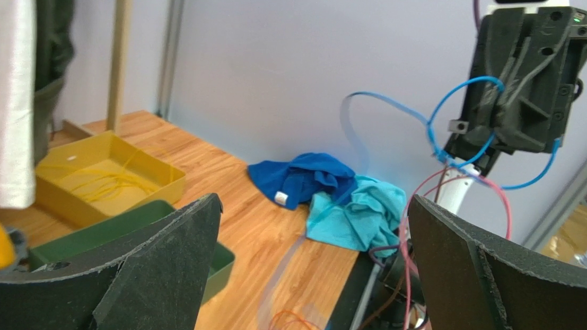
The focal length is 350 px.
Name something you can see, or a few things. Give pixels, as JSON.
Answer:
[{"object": "pink wire", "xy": [403, 240]}]

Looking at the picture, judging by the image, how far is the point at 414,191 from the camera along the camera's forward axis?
806 mm

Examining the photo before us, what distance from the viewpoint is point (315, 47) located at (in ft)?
2.62

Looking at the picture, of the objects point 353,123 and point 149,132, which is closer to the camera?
point 353,123

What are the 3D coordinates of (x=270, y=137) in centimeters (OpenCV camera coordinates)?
(-6.0, -7.4, 92.6)

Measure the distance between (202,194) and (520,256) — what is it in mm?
707

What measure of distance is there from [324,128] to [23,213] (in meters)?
0.60

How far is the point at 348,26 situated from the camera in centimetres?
75.2

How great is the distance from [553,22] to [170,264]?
0.891ft

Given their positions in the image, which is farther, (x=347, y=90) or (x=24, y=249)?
(x=347, y=90)

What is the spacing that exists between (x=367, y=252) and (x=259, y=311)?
29.2cm

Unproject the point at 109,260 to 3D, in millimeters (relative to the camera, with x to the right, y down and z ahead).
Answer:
(-42, 22, 81)

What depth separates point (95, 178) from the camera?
687 millimetres

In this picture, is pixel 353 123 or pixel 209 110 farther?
pixel 209 110

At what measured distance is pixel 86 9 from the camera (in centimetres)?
72.4

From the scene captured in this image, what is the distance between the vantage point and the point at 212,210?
0.14 meters

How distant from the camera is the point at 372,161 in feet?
2.71

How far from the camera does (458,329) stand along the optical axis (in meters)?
0.10
